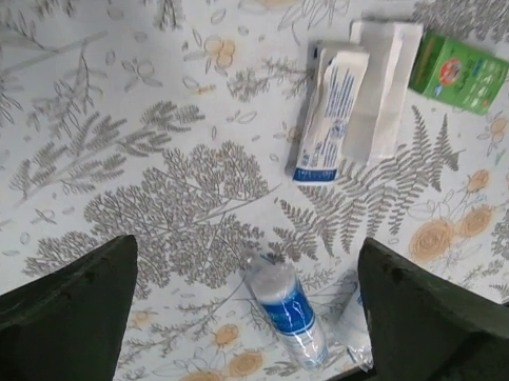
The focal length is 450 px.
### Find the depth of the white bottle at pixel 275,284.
290 millimeters

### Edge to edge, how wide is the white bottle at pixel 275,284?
27 millimeters

